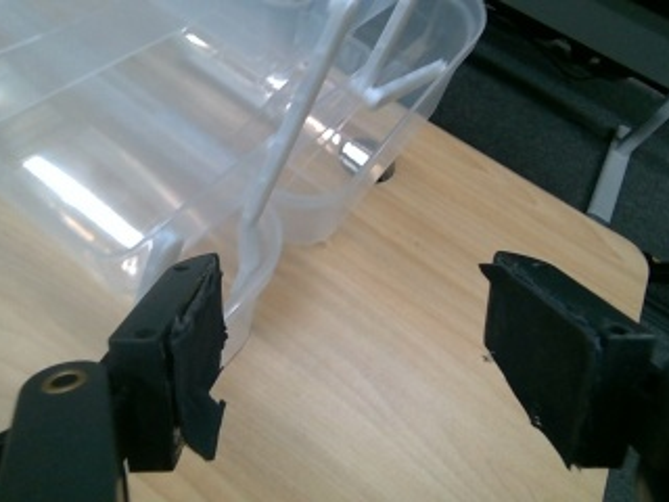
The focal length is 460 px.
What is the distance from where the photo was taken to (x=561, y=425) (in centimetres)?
7.7

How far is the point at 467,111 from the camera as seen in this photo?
1.526 m

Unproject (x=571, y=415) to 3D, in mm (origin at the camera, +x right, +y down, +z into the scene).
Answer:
(38, 26, 74)

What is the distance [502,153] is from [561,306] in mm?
1500

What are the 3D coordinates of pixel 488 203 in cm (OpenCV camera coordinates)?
(13.0, -4.0, 39.2)

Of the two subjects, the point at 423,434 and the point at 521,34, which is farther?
the point at 521,34

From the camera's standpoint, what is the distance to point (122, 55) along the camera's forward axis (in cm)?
37.8

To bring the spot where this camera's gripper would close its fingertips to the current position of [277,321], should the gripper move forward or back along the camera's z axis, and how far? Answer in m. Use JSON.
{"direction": "forward", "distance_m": 0.179}

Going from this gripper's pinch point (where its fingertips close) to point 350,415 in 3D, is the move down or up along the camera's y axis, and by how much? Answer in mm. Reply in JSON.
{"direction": "down", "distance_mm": 90}

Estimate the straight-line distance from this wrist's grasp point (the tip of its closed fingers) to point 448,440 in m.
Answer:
0.208

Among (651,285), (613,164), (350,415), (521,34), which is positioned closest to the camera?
(350,415)

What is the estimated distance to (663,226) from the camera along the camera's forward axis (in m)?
1.447

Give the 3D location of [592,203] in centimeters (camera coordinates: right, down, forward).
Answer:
(76.9, -14.0, 138.0)

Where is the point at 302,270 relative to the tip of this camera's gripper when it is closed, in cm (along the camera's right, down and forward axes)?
(-2.7, 0.5, 20.3)

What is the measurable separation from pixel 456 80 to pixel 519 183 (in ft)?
4.362

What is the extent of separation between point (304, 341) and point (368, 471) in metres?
0.084

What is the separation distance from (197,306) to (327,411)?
0.210m

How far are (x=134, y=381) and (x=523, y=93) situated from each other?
1831 millimetres

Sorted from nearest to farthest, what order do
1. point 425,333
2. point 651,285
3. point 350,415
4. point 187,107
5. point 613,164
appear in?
point 350,415
point 425,333
point 187,107
point 651,285
point 613,164

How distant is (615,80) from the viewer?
183.1 centimetres

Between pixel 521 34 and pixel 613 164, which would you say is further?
pixel 521 34

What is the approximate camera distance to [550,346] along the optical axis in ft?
0.257

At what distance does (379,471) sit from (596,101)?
73.93 inches

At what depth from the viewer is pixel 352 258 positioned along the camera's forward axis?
33.0 centimetres

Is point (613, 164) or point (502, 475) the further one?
point (613, 164)

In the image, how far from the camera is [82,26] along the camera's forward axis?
38.6 cm

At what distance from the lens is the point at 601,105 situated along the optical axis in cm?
171.6
